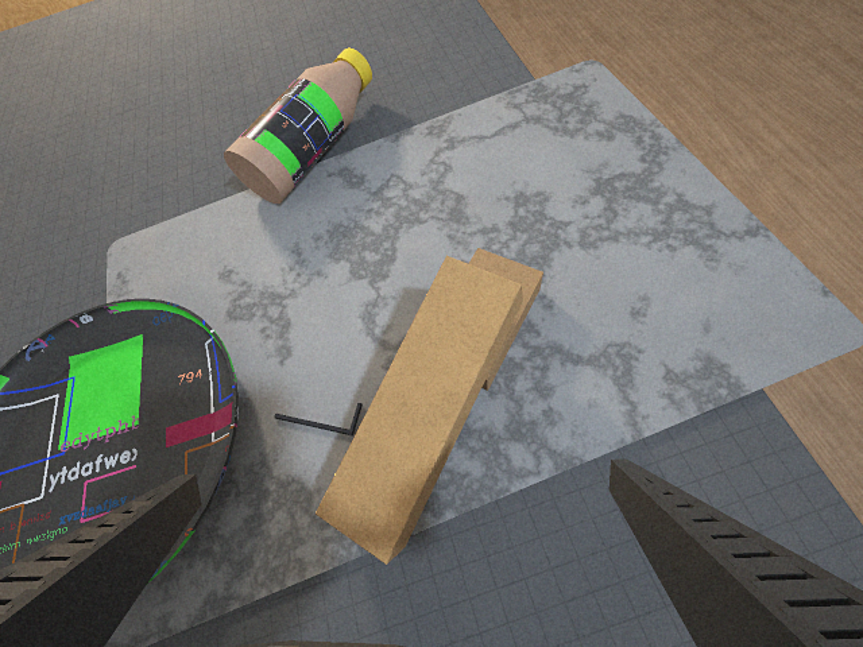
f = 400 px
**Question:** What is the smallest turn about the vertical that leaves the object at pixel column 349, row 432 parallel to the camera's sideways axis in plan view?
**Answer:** around 13 degrees

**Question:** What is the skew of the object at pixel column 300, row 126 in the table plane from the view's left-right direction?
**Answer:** around 59 degrees

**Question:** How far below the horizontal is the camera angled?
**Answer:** around 63 degrees

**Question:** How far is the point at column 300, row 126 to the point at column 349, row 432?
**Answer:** around 218 millimeters

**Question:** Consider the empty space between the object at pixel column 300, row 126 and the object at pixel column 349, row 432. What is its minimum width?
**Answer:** around 158 millimeters

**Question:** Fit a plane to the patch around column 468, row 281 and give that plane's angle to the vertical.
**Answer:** around 77 degrees

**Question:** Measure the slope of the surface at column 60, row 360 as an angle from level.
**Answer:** around 22 degrees

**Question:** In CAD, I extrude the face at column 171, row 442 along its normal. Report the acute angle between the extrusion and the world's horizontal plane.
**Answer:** around 90 degrees

